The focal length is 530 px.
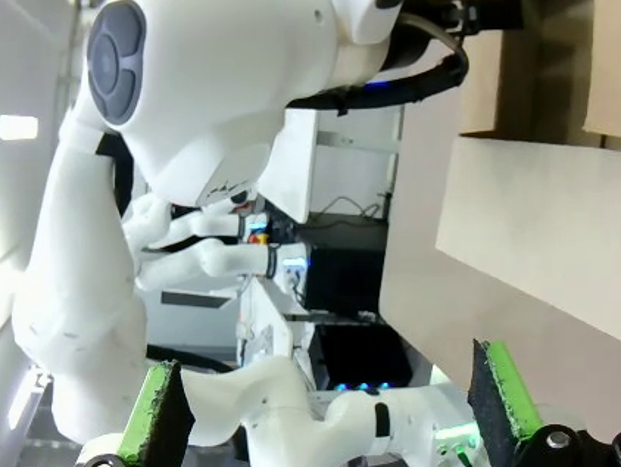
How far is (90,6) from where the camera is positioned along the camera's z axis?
218.99 inches

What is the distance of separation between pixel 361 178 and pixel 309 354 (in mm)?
1104

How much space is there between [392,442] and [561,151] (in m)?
0.587

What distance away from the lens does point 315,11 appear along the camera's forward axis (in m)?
0.292

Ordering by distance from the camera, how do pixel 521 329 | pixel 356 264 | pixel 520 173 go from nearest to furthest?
pixel 520 173
pixel 521 329
pixel 356 264

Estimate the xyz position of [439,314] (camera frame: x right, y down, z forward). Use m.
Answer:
(0.189, 0.119, 0.769)

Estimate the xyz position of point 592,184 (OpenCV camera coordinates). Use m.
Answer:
(0.205, -0.036, 0.354)

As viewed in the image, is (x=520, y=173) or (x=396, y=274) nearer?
(x=520, y=173)

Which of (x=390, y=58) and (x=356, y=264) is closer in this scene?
(x=390, y=58)

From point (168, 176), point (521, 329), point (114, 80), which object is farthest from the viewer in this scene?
point (521, 329)

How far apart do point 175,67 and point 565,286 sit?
1.021ft

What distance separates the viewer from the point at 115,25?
0.249 metres

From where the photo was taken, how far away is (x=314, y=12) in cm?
29.3

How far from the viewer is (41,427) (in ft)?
14.642

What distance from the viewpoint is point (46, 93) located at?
486.7 cm

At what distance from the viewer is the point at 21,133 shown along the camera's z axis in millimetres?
4217

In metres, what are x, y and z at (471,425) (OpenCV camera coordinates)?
(0.268, 0.316, 0.826)

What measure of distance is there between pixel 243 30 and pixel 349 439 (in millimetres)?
664

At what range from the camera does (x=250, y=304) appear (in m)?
2.441

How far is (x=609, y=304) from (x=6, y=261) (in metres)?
4.609

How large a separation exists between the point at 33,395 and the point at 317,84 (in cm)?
535.9

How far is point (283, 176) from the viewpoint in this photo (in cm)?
203.7

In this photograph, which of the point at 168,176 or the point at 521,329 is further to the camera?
the point at 521,329
